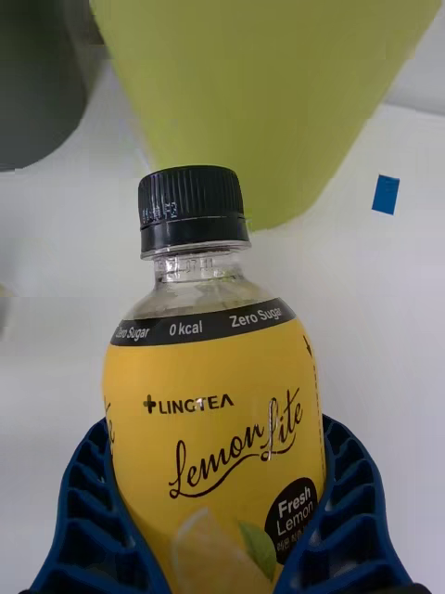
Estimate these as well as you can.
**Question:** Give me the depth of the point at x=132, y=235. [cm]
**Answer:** About 31.1 centimeters.

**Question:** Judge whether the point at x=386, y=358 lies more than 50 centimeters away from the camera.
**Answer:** no

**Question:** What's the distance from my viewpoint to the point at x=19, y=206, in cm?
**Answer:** Roughly 31.9 centimeters.

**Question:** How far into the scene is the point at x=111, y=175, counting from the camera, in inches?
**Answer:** Roughly 13.0 inches from the viewpoint.

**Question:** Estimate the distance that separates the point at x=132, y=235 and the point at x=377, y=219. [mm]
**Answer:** Estimated: 214 millimeters.

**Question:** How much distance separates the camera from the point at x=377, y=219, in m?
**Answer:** Around 0.318 meters.

